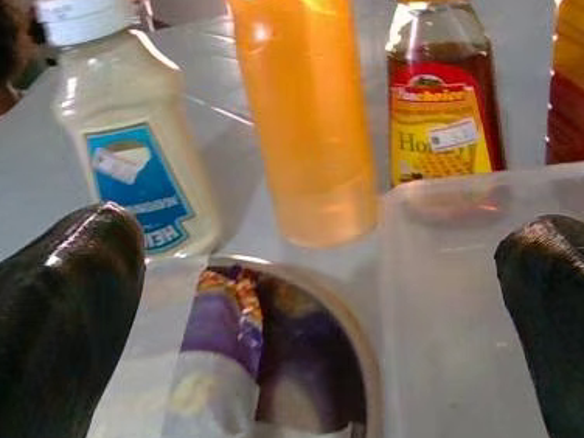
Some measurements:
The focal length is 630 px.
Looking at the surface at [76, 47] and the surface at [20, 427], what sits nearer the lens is the surface at [20, 427].
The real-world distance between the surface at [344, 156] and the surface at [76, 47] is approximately 12.6 cm.
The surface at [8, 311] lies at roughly 6.6 cm from the camera.
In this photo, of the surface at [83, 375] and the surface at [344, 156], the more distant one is the surface at [344, 156].
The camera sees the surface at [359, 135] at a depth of 28.5 cm.
